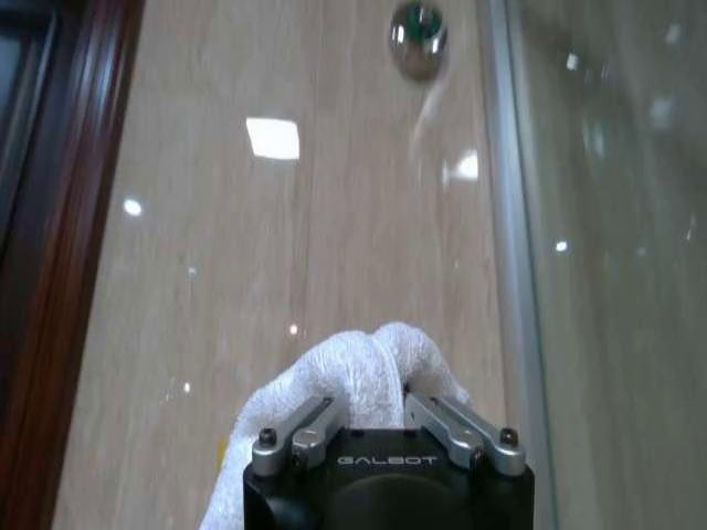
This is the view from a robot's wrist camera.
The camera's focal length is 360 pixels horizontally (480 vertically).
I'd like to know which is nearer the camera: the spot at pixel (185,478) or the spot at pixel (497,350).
the spot at pixel (185,478)
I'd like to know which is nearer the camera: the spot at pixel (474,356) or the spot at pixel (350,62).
the spot at pixel (474,356)
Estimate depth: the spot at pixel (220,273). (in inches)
15.1 inches
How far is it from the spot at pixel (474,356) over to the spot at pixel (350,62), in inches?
12.0 inches
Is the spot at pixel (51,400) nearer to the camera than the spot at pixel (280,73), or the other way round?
the spot at pixel (51,400)
